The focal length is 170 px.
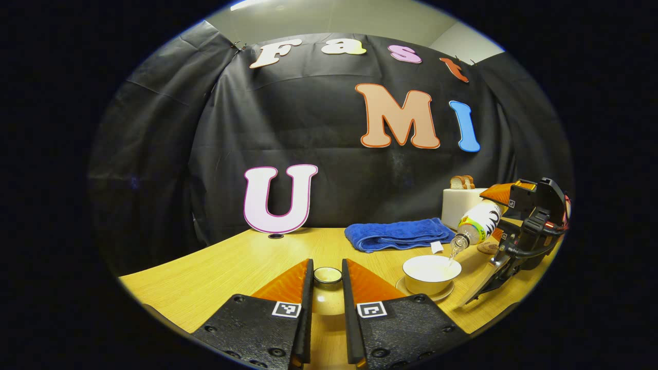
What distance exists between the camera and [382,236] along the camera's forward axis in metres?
0.39

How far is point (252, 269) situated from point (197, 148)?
1.805 feet

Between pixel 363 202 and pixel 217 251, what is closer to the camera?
pixel 217 251

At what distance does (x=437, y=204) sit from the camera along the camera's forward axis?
1.874 feet

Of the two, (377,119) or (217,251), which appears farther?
(377,119)

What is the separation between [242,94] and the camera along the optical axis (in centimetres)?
55.5

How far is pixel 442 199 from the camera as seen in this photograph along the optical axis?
1.855 ft

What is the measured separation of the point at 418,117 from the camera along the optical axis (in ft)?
1.78

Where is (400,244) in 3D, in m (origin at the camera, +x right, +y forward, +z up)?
(0.182, 0.366, -0.167)

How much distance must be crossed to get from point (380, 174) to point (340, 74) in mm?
527

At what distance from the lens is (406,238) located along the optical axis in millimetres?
379

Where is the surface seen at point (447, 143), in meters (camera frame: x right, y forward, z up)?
(0.502, 0.541, 0.208)

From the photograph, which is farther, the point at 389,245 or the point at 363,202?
the point at 363,202

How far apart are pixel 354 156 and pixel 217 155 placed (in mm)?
526

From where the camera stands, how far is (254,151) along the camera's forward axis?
579mm

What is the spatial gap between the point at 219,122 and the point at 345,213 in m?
0.66

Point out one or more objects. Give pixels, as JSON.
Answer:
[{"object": "lid", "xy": [327, 288]}, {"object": "coaster", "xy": [487, 248]}]

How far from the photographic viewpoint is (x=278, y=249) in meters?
0.38
